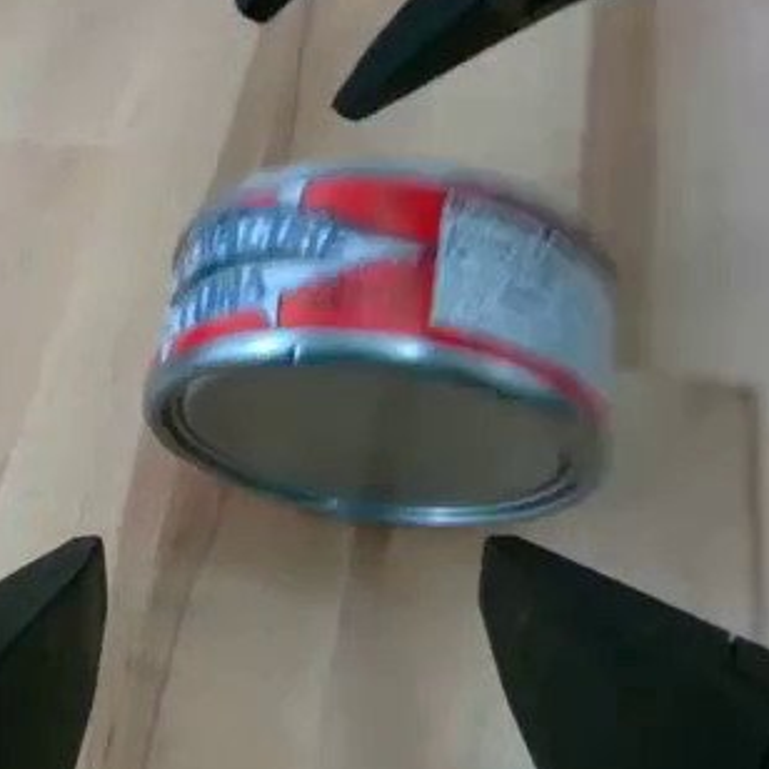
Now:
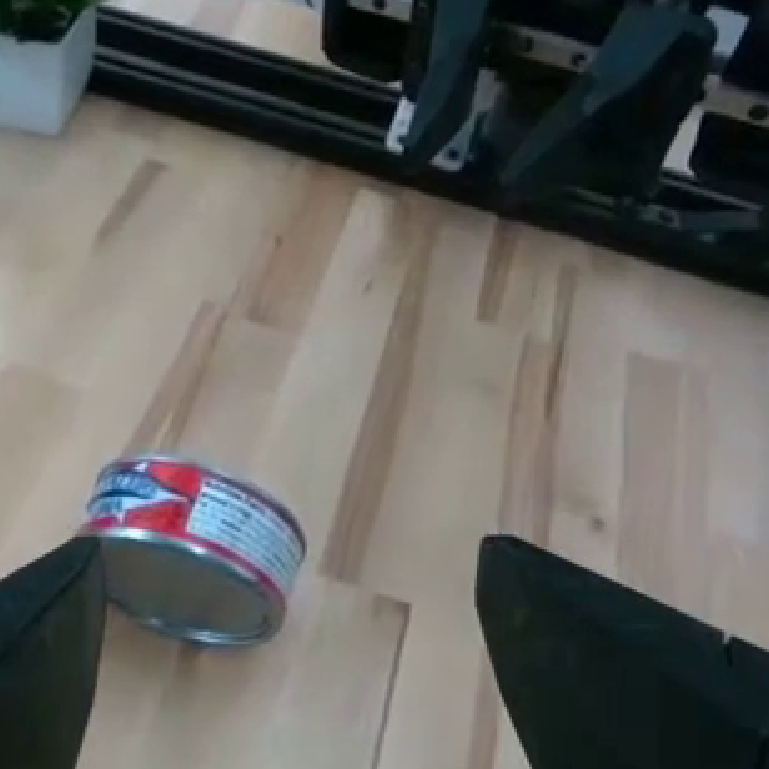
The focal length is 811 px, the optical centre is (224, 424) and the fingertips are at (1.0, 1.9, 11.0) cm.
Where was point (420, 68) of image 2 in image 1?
out of view
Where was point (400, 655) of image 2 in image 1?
[759, 486]
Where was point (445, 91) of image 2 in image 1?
out of view
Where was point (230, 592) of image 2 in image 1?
[490, 425]
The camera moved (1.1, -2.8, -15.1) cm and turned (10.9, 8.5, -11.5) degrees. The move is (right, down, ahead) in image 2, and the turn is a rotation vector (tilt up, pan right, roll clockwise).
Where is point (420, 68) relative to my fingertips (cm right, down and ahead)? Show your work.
In image 1: out of view, so can't triangulate
Depth ≈ 30.0 cm
Right of the camera = (x - centre x) × depth / focal length = (420 - 224) × 30.0 / 811 = 7.3 cm
Down from the camera = (y - centre y) × depth / focal length = (68 - 424) × 30.0 / 811 = -13.2 cm
Offset = (right, down, depth) - fingertips = (7.3, -13.2, 30.0) - (1.0, 1.9, 11.0) = (6.3, -15.1, 19.0) cm
Would the fingertips close on that exact spot? no
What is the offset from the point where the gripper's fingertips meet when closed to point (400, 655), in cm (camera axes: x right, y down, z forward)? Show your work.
In image 1: (759, 486)
Lens distortion: small
With the camera's turn undone = (759, 486) rotated by (-10.9, -8.5, 11.5) degrees = (583, 725)
Disparity in x = 583 - 400 = 183 px
Pixels from centre = 583 - 224 = 359 px
Depth = (focal length × move right - pixels from centre × move ahead) / disparity = (811 × 1.1 - 359 × (-15.1)) / 183 = (892.1 - (-5420.9)) / 183 = 6313 / 183 = 34.5 cm
Right of the camera = (x - centre x) × depth / focal length = (400 - 224) × 34.5 / 811 = 7.5 cm
Down from the camera = (y - centre y) × depth / focal length = (655 - 424) × 34.5 / 811 = 9.8 cm
Offset = (right, down, depth) - fingertips = (7.5, 9.8, 34.5) - (1.0, 1.9, 11.0) = (6.5, 7.9, 23.5) cm
Would the fingertips close on that exact spot? no
